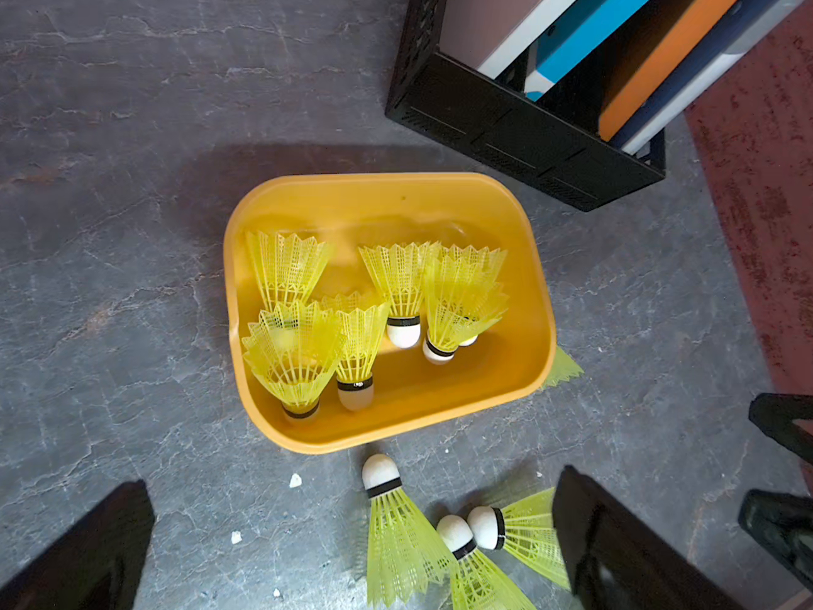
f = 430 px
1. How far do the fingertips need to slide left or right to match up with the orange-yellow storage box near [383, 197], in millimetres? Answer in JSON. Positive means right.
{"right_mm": 24}
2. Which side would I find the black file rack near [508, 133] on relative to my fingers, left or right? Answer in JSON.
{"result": "right"}
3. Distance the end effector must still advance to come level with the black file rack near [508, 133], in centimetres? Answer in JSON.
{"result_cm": 33.2}
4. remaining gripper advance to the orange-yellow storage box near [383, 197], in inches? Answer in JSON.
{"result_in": 10.2}
